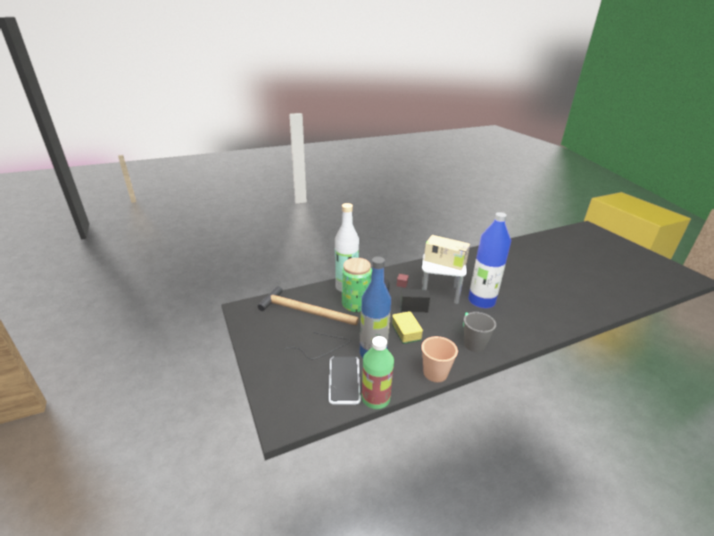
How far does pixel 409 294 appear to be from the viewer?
128.0 centimetres

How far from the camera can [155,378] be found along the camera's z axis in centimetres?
197.0

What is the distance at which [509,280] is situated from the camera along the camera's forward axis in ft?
4.82

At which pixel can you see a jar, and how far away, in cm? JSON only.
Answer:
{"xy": [355, 282], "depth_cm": 122.7}

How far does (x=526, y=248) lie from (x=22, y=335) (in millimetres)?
2602

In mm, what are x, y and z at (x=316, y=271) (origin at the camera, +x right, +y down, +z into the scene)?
(-281, 22, 2819)

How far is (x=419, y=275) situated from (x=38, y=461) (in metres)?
1.65

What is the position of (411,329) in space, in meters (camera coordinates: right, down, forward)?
(0.157, 0.175, 1.167)

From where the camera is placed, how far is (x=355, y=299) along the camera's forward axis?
126.1cm

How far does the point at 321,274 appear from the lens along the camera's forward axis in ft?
9.13

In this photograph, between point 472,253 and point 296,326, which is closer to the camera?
point 296,326

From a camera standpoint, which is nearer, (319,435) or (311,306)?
(319,435)

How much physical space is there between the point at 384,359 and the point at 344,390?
16.9 cm

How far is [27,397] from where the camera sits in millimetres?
1726

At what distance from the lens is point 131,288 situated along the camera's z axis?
8.514 feet

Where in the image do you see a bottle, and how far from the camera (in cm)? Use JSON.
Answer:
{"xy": [345, 245], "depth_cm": 128.8}

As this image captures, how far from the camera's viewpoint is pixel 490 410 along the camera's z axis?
184.8 centimetres

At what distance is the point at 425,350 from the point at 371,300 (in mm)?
203

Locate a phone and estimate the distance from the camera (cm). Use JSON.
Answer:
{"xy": [344, 381], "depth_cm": 103.9}

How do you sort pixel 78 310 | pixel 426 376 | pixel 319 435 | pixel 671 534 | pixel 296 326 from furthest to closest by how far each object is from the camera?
1. pixel 78 310
2. pixel 671 534
3. pixel 296 326
4. pixel 426 376
5. pixel 319 435

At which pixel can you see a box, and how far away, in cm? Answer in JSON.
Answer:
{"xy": [446, 253], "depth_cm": 128.6}
